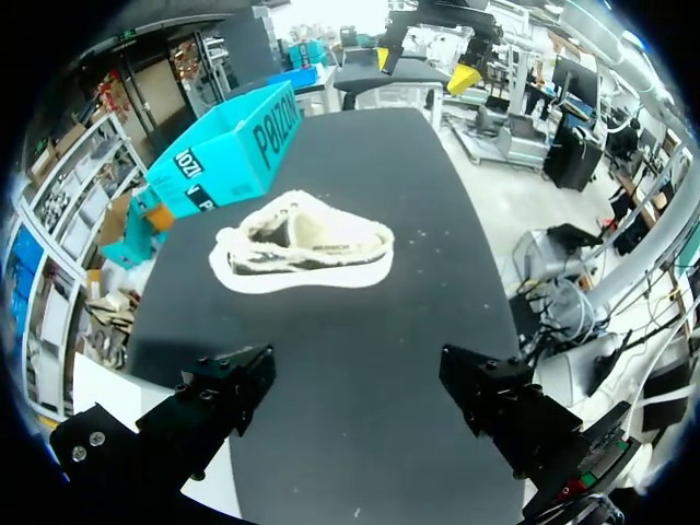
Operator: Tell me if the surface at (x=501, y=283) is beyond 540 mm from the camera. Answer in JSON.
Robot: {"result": false}
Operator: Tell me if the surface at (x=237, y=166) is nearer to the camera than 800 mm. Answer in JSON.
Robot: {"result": true}
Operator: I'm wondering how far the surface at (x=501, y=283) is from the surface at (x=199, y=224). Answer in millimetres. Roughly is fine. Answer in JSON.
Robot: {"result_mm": 579}
